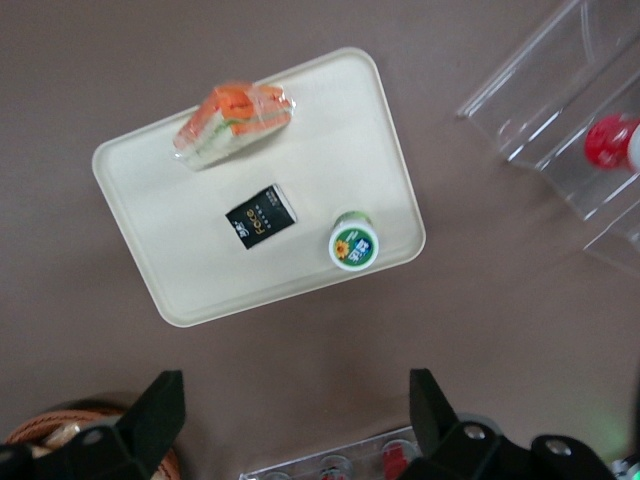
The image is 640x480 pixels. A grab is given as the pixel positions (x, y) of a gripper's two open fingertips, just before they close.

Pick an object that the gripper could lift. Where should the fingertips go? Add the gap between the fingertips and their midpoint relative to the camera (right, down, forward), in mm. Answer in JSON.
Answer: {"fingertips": [[321, 240], [385, 239]], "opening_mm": 73, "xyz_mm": [33, 0, 444]}

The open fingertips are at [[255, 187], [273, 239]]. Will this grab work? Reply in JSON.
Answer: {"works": true}

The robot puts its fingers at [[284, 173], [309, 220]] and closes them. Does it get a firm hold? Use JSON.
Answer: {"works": false, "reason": "misses"}

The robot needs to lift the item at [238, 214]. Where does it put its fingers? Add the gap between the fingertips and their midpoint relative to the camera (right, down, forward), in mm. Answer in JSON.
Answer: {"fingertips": [[247, 189], [278, 239]], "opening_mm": 74, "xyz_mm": [-78, -33, 494]}

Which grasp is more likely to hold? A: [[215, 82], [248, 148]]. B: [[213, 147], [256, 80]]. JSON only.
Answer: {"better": "A", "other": "slips"}

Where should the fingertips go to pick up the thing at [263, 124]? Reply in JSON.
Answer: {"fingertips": [[202, 93], [235, 152]]}

